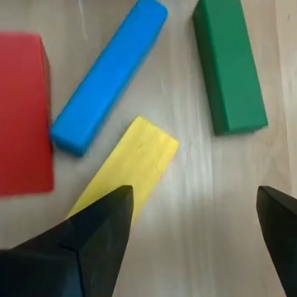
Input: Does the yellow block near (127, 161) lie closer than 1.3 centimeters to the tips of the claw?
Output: No
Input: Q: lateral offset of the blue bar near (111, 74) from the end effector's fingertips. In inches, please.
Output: Left 1.4 inches
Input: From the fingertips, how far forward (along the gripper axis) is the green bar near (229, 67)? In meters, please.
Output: 0.045 meters
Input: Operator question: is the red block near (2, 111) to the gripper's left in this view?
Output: Yes
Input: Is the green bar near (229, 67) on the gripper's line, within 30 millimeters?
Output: No
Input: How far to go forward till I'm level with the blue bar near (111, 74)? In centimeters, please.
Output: 1.6 centimeters
